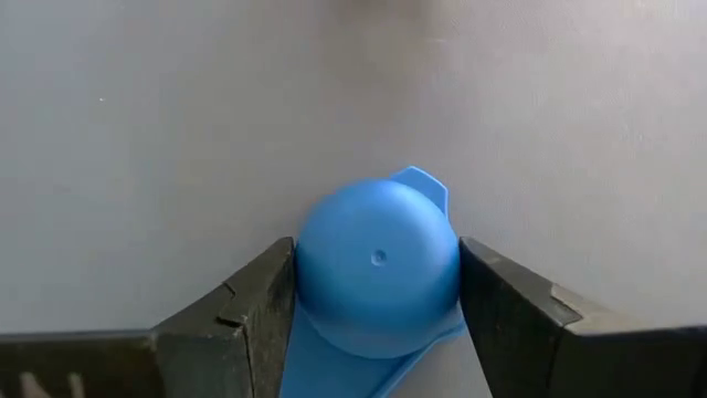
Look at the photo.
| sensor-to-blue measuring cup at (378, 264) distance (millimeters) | 95 |
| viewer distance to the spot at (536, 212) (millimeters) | 127 |
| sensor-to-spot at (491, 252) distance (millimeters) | 94 |
